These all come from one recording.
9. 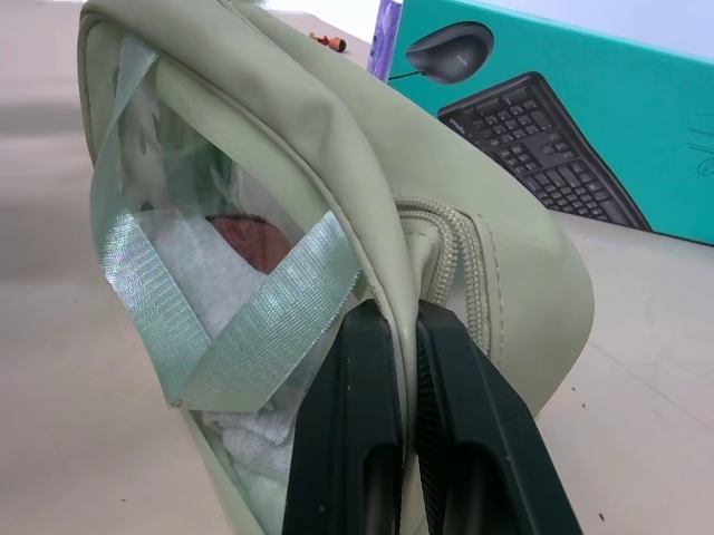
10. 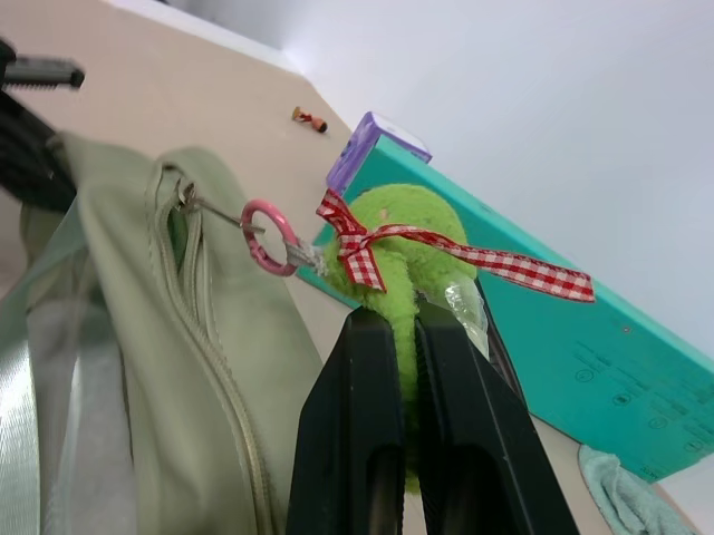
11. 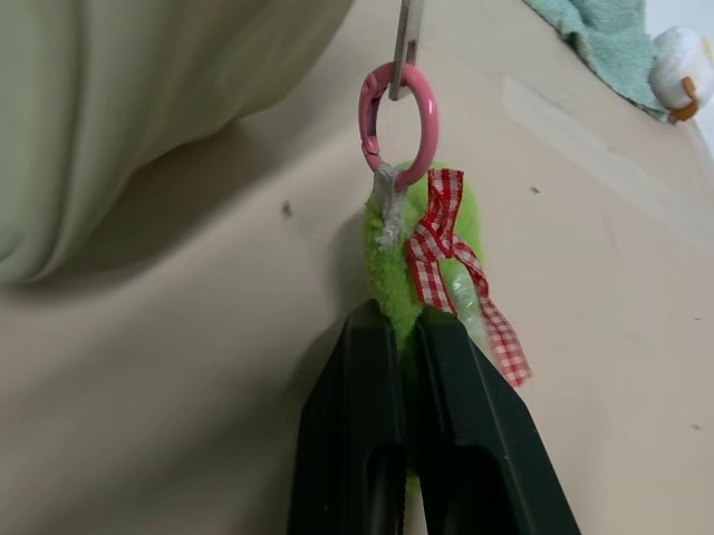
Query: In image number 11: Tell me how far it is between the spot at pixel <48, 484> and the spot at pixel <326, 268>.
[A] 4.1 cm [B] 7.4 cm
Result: B
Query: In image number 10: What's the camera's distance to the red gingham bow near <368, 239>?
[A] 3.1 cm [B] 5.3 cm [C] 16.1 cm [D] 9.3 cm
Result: D
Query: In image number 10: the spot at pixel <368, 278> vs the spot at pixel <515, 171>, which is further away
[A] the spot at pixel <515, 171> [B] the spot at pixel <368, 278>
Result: A
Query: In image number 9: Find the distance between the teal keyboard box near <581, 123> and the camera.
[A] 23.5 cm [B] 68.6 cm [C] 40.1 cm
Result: C
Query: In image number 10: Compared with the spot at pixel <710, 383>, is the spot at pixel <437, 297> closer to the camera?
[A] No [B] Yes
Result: B
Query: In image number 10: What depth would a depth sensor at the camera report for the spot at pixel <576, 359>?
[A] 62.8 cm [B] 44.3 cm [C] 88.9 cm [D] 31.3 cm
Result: B
